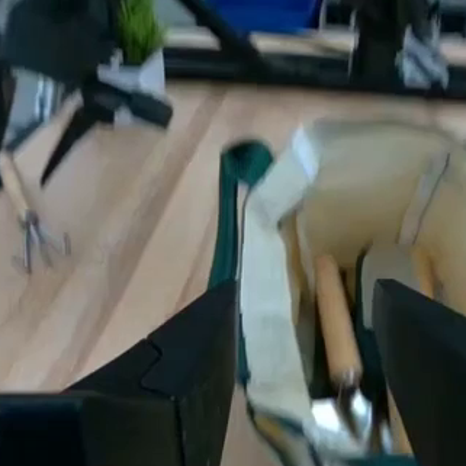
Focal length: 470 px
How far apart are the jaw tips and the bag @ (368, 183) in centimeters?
17.6 cm

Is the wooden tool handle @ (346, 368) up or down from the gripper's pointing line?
Down

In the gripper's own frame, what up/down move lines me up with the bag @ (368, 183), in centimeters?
Down: 2.1 cm

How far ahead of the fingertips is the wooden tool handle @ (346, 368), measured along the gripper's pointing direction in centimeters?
10.7 cm

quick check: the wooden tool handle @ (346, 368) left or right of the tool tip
Right

